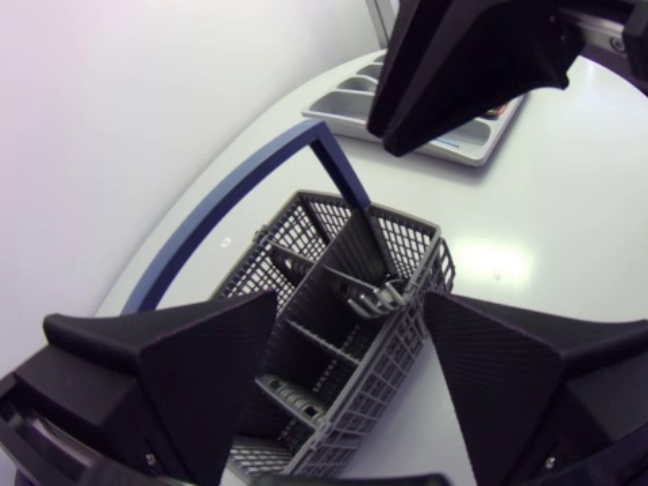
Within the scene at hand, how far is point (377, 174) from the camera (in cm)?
44.3

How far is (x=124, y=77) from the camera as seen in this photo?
48.0 cm

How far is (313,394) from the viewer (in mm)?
244

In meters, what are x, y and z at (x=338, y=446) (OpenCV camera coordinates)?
(0.006, 0.139, 0.175)

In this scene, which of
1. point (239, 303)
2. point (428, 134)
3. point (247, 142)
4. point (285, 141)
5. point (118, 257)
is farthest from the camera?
point (247, 142)

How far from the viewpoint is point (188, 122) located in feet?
2.100

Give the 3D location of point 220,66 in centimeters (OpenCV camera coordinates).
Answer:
(-27.2, -43.8, 65.2)

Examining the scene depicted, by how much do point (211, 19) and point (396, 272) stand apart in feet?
2.419

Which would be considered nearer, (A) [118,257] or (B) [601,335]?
(B) [601,335]

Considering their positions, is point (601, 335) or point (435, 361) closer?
point (601, 335)

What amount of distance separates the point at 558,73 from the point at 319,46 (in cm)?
99.6

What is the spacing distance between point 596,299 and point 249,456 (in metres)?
0.342

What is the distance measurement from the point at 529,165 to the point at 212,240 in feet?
1.666

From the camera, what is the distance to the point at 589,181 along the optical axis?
28.2 centimetres

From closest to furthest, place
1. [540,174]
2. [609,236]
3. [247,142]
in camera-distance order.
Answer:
[609,236], [540,174], [247,142]

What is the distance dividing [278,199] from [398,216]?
304mm

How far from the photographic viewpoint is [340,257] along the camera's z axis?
0.798ft

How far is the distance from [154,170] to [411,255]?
23.88 inches

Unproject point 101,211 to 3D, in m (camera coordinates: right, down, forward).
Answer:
(-0.481, -0.057, 0.531)

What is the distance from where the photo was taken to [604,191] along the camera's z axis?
0.867 feet

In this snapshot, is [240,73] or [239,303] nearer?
[239,303]

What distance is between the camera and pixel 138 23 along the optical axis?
0.447m

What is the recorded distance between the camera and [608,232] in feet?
0.776
